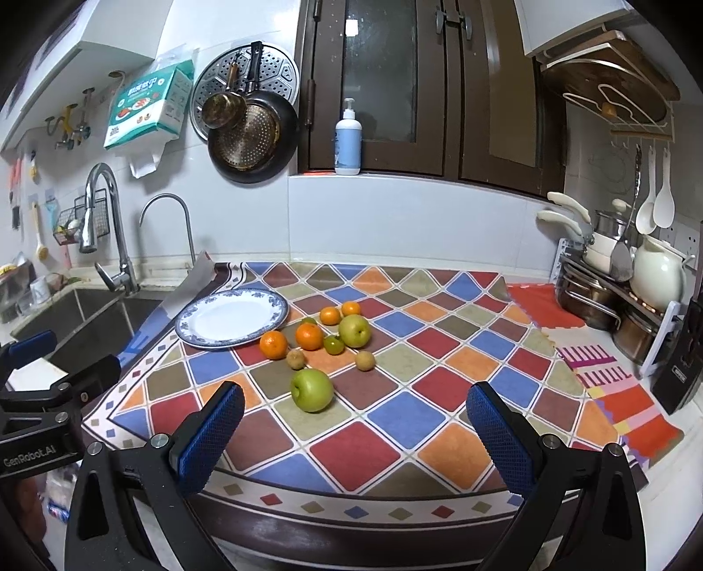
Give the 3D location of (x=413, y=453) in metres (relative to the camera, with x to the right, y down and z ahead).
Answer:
(0.059, 0.155, 0.243)

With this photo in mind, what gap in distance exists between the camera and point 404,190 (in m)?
0.57

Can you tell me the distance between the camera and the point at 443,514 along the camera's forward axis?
17.4cm

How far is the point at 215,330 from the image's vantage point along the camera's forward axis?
0.42 m

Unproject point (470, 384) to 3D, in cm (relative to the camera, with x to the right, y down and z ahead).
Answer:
(15.7, 11.2, 33.6)

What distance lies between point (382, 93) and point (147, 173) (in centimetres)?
63.3

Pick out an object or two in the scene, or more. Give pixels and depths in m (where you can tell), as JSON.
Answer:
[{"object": "yellow-green apple", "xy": [354, 331], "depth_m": 0.386}, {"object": "white kettle", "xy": [657, 272]}, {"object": "pump bottle", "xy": [348, 141], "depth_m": 0.522}, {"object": "blue-rimmed white plate", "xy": [189, 332], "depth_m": 0.402}]

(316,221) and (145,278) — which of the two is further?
(145,278)

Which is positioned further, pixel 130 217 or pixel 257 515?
pixel 130 217

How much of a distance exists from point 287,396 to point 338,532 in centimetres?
18.0

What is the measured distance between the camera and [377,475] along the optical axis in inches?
8.62

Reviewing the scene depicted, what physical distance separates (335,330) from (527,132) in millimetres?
731

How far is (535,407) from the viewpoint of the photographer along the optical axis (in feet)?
0.93

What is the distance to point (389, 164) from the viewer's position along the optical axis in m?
0.60

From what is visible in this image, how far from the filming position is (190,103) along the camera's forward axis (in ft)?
1.47

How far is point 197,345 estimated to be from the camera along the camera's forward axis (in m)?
0.37

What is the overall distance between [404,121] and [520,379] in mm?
617

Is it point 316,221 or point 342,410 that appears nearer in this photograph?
point 342,410
